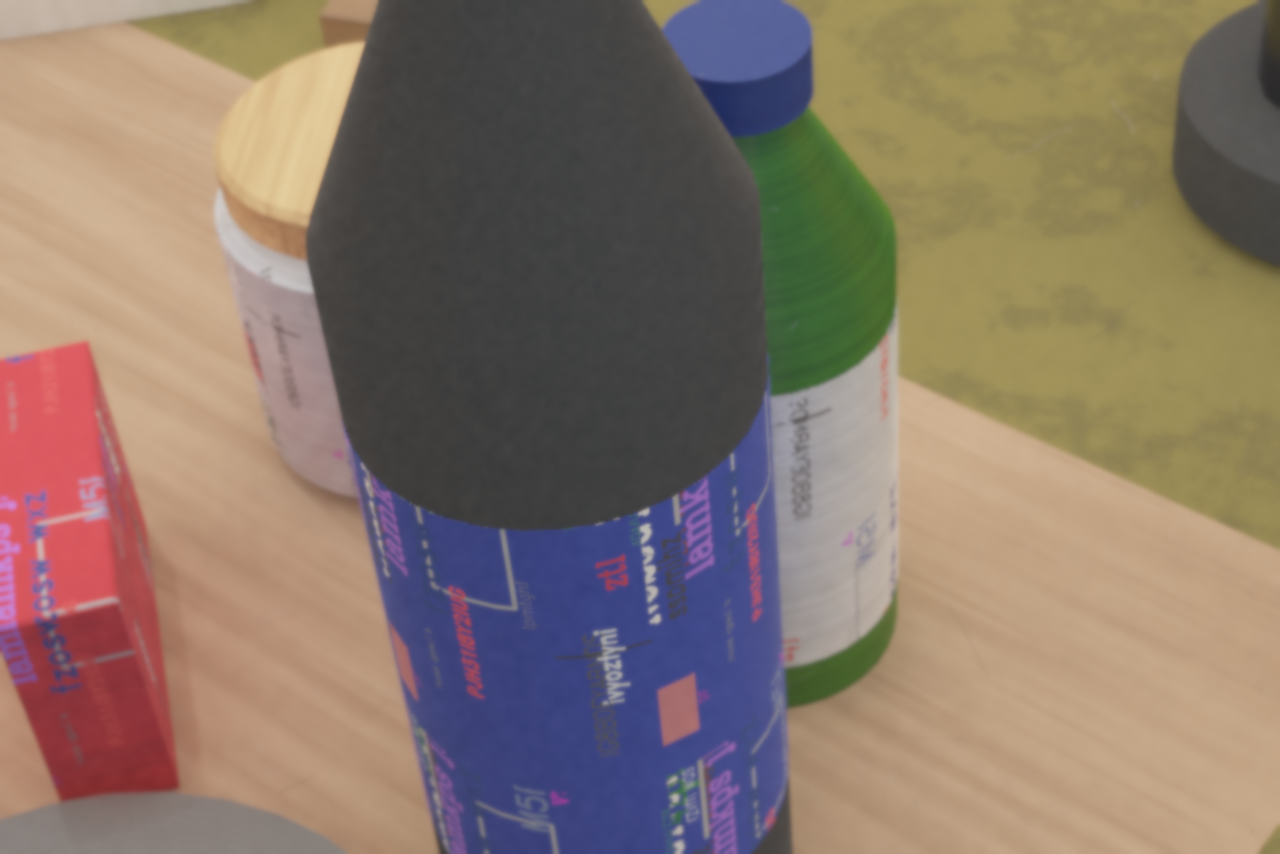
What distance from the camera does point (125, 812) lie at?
1.723 ft

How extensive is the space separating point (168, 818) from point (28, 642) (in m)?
0.052

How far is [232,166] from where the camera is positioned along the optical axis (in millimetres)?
563

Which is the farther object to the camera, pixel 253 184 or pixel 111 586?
pixel 253 184

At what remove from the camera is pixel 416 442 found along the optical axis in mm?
384

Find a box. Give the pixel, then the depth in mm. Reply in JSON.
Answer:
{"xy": [79, 583], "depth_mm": 508}

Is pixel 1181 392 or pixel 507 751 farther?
pixel 1181 392

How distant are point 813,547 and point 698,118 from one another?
0.163 m

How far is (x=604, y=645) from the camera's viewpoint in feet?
1.347

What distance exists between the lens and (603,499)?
0.387 m

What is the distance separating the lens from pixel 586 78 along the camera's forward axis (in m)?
0.353

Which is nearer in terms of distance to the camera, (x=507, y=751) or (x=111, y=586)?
(x=507, y=751)

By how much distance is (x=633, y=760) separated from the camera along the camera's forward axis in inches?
17.06

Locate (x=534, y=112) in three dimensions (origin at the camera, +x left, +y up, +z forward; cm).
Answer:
(1.6, 4.7, 35.2)

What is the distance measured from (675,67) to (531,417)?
0.060 metres

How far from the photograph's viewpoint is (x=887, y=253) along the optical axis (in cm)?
48.5

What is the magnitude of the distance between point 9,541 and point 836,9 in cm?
35.3

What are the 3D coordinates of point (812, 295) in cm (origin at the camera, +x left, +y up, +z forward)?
(-3.5, 2.6, 47.2)
